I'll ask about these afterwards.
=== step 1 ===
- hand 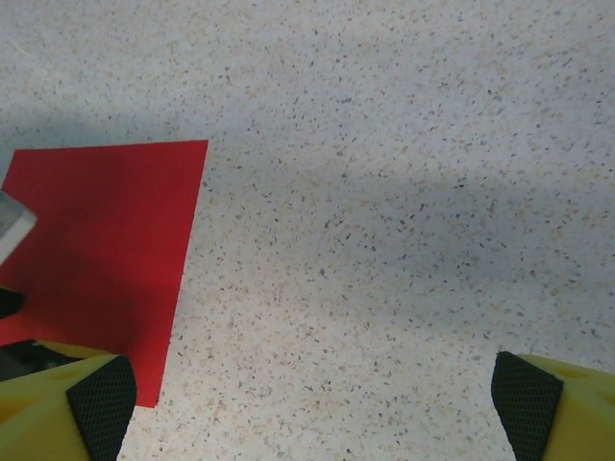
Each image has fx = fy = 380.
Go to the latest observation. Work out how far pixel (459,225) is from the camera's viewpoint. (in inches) 9 inches.
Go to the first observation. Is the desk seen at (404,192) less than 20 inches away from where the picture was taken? Yep.
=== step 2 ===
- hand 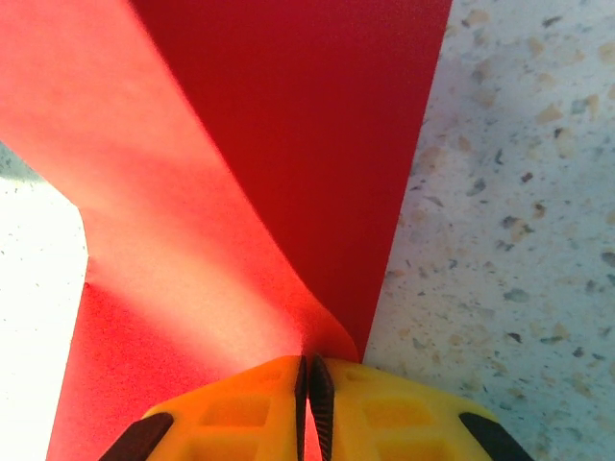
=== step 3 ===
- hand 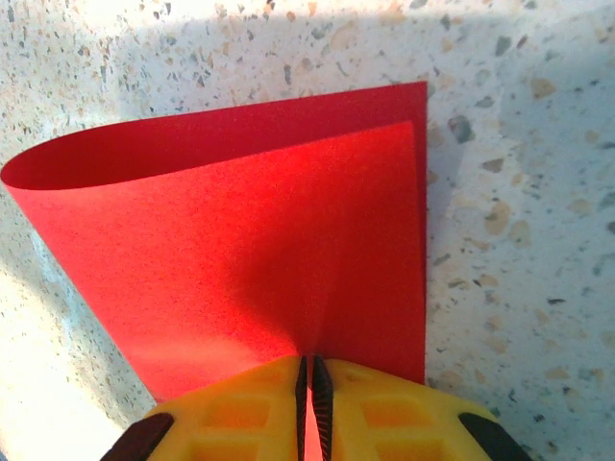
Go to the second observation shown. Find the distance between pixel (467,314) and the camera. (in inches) 3 inches.
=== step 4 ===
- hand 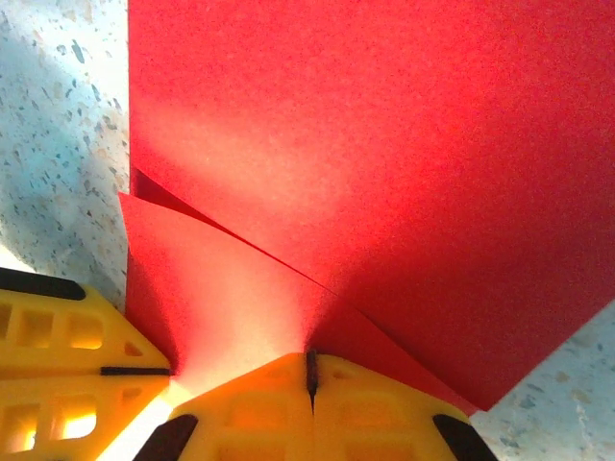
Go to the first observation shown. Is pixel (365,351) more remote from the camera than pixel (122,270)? Nope.
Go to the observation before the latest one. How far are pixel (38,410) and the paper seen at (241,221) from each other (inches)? 10 inches.
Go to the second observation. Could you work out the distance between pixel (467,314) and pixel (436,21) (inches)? 2 inches.
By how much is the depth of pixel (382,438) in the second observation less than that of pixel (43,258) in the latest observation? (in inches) 3 inches.
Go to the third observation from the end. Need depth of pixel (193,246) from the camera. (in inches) 4 inches.
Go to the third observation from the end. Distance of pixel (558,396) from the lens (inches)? 3 inches.
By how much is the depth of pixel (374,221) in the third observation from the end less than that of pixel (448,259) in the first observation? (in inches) 6 inches.
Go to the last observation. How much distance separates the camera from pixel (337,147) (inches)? 3 inches.
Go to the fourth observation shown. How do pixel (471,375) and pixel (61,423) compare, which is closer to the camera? Pixel (471,375).
